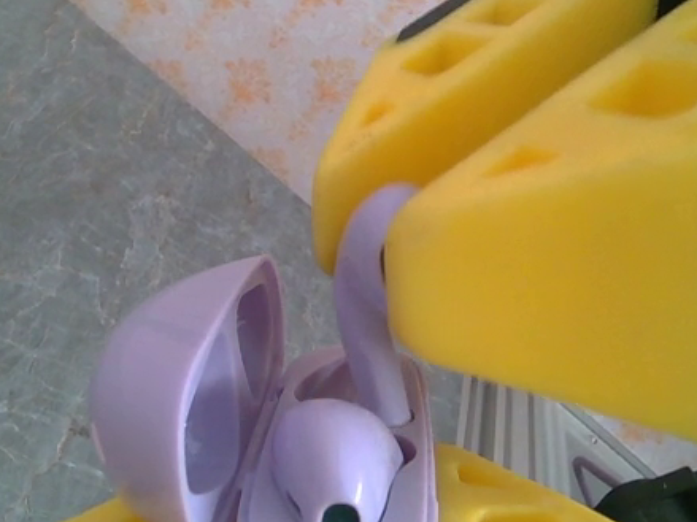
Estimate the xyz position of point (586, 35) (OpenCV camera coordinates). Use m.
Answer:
(0.033, -0.031, 0.086)

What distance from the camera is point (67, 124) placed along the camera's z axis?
0.458 metres

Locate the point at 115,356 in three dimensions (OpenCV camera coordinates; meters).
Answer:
(-0.024, 0.010, 0.063)

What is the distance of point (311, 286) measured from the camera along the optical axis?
0.526 meters

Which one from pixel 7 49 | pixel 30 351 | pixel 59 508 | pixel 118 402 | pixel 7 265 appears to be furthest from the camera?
pixel 7 49

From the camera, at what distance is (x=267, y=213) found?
1.838 ft

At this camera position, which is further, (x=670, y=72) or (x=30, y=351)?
(x=30, y=351)

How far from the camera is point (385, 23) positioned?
587 millimetres

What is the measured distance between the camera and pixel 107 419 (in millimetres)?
58

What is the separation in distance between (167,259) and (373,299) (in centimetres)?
38.6

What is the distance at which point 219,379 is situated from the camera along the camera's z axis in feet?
0.242

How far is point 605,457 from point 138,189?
1.763ft

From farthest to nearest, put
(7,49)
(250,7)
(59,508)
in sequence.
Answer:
1. (250,7)
2. (7,49)
3. (59,508)

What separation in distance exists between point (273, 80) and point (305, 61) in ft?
0.130

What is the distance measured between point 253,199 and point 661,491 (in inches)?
14.99

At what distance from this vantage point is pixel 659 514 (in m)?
0.350

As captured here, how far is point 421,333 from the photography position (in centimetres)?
6.3

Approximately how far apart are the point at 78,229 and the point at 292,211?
232 mm

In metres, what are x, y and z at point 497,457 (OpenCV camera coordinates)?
(0.126, 0.167, 0.534)

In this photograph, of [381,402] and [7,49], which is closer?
[381,402]

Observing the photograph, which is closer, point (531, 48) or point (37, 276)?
point (531, 48)

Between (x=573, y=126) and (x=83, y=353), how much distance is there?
1.078 ft

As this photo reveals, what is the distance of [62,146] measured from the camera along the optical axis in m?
0.438
